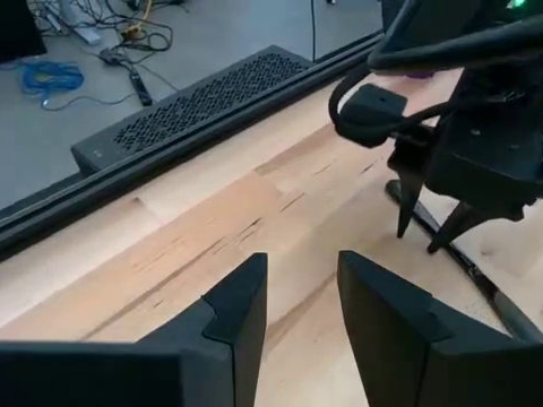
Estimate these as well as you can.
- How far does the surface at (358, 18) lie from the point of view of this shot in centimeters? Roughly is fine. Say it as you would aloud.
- Two hundred sixty-seven centimetres
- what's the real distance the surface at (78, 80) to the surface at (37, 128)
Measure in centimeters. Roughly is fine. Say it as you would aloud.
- Thirty-nine centimetres
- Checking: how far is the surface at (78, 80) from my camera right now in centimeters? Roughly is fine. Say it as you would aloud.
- One hundred ninety-three centimetres
